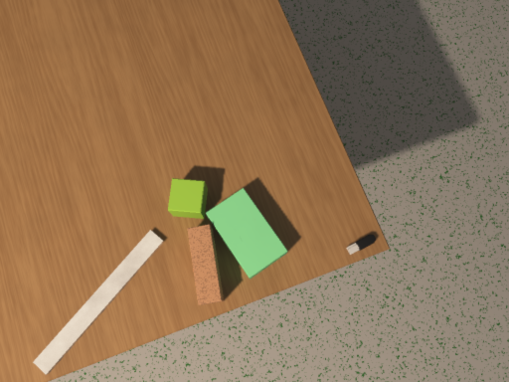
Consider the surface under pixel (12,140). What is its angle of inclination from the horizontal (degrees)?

0

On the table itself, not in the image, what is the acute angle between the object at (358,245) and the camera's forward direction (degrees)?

63

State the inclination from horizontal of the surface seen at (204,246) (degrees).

0

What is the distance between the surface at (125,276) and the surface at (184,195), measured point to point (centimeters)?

14.6

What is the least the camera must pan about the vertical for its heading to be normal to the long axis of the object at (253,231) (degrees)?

55

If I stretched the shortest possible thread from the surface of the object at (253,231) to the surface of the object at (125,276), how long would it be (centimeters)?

7.4

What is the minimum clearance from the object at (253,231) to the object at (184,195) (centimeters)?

0.6

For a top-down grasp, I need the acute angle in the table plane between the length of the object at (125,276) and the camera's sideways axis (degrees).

50

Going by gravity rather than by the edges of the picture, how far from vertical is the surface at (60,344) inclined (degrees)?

90

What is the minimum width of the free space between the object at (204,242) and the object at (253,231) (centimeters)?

0.4

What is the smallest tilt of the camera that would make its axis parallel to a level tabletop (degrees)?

76

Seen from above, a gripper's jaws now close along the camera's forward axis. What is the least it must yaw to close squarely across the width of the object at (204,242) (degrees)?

80

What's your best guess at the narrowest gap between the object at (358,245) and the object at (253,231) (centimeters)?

8.9

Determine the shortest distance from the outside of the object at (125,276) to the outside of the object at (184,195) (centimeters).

3.7

